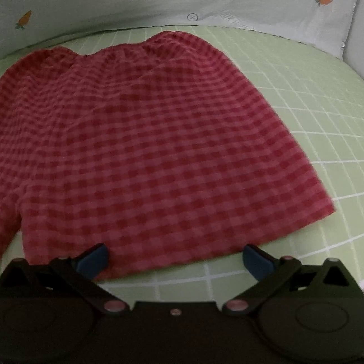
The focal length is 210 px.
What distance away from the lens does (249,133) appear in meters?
0.208

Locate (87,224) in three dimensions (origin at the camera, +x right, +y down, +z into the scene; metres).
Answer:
(-0.076, 0.033, 0.153)

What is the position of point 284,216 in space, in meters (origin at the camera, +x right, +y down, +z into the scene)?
(0.086, 0.028, 0.159)

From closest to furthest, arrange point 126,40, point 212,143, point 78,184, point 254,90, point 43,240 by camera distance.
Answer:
point 43,240, point 78,184, point 212,143, point 254,90, point 126,40

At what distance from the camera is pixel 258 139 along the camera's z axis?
205 millimetres

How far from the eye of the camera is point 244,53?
341mm

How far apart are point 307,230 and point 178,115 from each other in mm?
173

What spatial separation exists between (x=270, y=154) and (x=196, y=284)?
140 mm

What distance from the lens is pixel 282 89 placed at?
0.275m

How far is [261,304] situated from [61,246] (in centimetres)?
14.5

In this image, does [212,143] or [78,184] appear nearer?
[78,184]

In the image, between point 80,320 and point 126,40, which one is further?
point 126,40

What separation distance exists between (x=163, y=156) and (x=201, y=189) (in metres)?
0.048

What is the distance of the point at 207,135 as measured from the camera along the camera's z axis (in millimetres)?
206

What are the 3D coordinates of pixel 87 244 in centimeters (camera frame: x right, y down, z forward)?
(-7.3, 4.7, 14.3)

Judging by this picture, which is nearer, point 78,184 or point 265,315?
point 265,315

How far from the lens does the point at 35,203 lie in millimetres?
147

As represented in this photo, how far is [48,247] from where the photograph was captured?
0.130 meters

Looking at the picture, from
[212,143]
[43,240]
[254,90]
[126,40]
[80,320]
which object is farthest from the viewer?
[126,40]

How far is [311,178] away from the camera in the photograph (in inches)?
6.67

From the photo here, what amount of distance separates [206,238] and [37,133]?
0.721 feet

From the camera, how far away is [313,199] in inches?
6.33

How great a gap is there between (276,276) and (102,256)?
0.096 m
